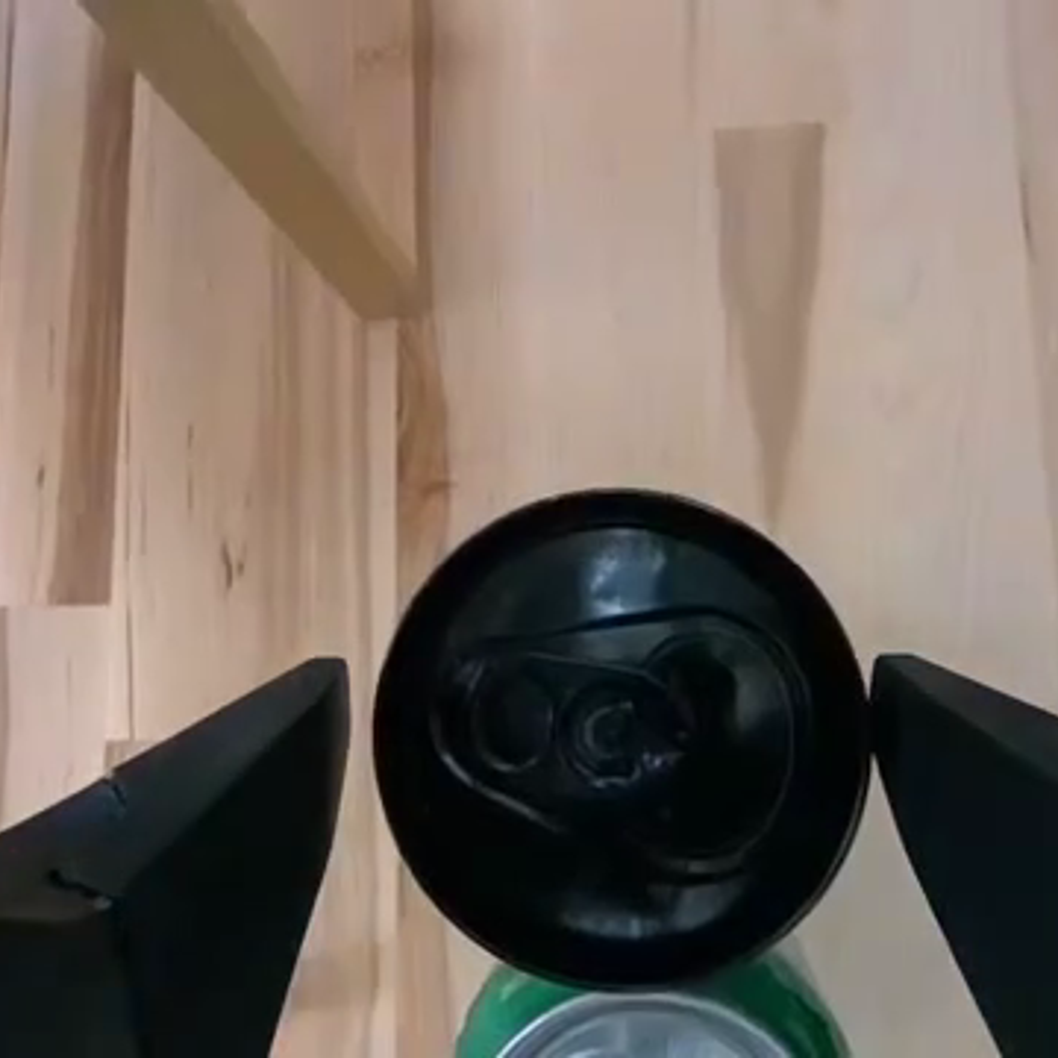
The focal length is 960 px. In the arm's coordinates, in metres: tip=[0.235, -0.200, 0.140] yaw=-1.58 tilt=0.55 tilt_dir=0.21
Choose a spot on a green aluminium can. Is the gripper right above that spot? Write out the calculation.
Green aluminium can: at (706, 1015)
Going straight down, the gripper lands at: (620, 702)
Offset right in the image ≈ 0.011 m
Offset up in the image ≈ -0.050 m
Image right, in the arm's axes = (cos(yaw), sin(yaw)) = (cos(-1.58), sin(-1.58)) = (-0.009, -1.000)
Image up, in the arm's axes = (-sin(yaw), cos(yaw)) = (1.000, -0.009)
Move = offset right · image right + offset up · image up = 0.011 · (-0.009, -1.000) + (-0.050) · (1.000, -0.009) = (-0.050, -0.011) m
Goal = tip + move = (0.235, -0.200) + (-0.050, -0.011) = (0.185, -0.211) m
Distance to move = √((-0.050)² + (-0.011)²) = 0.051 m
Lined up (within 0.02 m)? 0.051 ≥ 0.02, so no
